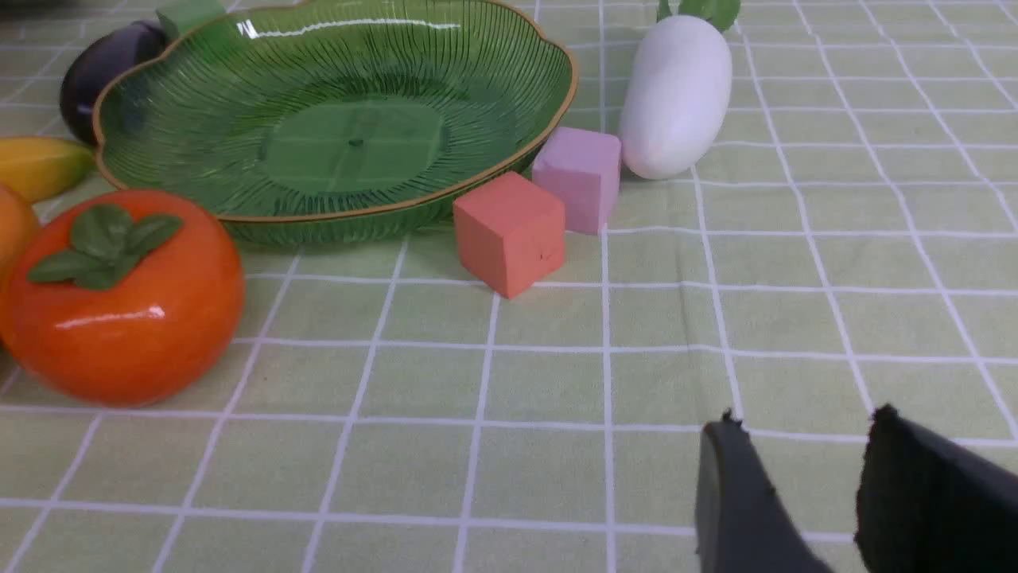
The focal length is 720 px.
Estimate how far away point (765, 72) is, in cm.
45.7
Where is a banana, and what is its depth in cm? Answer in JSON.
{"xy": [48, 164], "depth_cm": 37.0}
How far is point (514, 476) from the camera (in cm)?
25.0
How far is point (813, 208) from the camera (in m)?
0.354
